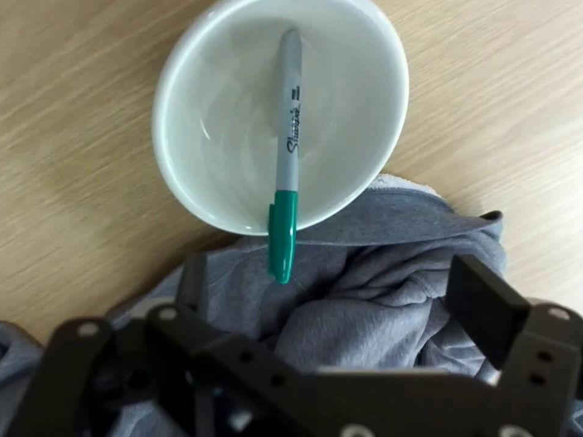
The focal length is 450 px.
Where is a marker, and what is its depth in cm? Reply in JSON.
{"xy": [287, 145], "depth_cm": 23.7}
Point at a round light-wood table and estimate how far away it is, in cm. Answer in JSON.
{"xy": [3, 152], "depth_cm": 24.9}
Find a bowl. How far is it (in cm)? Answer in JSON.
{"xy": [221, 121], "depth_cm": 26.6}
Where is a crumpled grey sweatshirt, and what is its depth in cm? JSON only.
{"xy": [360, 304], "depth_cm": 31.7}
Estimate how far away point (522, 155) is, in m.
0.356
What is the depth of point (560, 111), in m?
0.340
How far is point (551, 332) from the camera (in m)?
0.107
